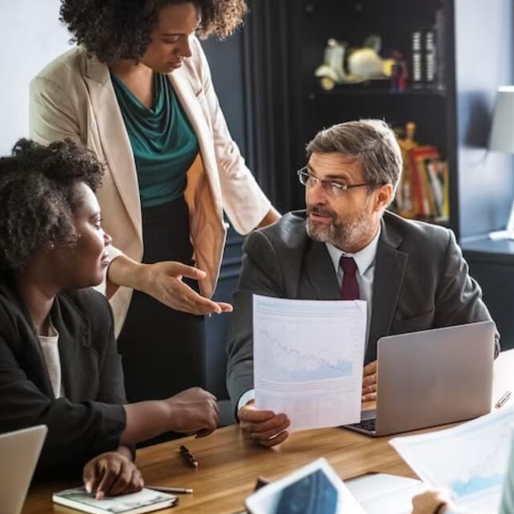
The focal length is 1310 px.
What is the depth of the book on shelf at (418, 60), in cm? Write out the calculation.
Edge pixels: (417, 30), (418, 84)
True size ≈ 20.5 cm
Size in the image = sqrt((418 - 417)^2 + (84 - 30)^2) = 54 px
Distance from the camera = focal length * true size / size in the image = 1310 * 20.5 / 54 = 497.3 cm
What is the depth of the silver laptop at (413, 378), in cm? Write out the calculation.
Edge pixels: (346, 427), (493, 404)
True size ≈ 28.2 cm
Size in the image = sqrt((493 - 346)^2 + (427 - 404)^2) = 149 px
Distance from the camera = focal length * true size / size in the image = 1310 * 28.2 / 149 = 247.9 cm
